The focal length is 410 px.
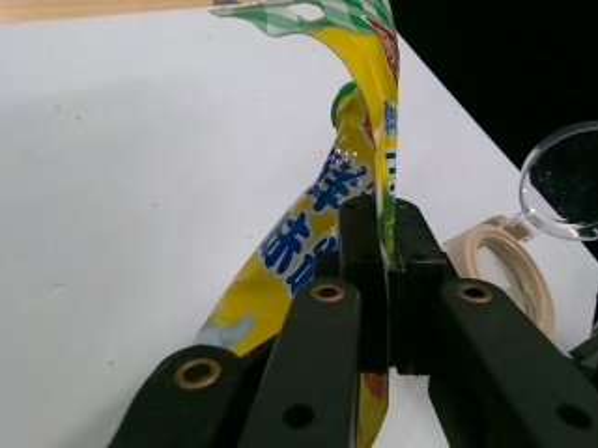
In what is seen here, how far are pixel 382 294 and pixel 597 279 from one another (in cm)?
55.6

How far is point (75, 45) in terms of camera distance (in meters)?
0.285

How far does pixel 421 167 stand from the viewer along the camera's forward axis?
1.377 feet

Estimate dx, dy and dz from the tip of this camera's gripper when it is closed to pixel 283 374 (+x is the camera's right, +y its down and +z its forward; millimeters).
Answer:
(-22, 19, -54)

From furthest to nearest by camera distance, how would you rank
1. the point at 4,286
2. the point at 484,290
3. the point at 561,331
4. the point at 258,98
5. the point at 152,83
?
the point at 561,331 → the point at 258,98 → the point at 152,83 → the point at 4,286 → the point at 484,290

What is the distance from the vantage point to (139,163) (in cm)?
26.4

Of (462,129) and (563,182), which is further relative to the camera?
(462,129)

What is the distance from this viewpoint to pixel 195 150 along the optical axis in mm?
290

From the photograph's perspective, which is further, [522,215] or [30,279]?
[522,215]

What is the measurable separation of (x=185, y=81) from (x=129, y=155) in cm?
8.7

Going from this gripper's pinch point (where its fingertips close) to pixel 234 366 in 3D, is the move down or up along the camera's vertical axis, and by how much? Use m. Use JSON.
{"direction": "down", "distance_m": 0.019}

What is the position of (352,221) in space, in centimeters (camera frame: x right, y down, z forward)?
(1.3, -0.1, 9.9)

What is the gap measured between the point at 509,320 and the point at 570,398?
0.056 feet

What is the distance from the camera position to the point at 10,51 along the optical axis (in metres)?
0.260

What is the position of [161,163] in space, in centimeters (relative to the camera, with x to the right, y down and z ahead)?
(-8.8, -3.9, 27.2)

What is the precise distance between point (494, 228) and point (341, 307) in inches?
8.72

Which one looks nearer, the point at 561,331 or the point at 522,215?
the point at 522,215

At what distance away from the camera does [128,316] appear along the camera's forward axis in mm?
217

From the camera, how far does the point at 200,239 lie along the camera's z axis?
0.258 metres

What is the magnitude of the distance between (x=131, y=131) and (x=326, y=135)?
0.538 ft

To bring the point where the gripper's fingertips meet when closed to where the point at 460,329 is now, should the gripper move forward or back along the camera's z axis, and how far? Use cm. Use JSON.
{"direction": "back", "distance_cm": 4.7}

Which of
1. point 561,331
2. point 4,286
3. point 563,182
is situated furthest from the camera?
point 561,331

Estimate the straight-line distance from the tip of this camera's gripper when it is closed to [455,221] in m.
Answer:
0.324

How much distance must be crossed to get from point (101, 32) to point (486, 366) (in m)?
0.336

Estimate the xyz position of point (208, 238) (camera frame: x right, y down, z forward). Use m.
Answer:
(-0.056, 0.009, 0.262)

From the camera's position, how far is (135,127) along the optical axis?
0.905 ft

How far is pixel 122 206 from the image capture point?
0.804 feet
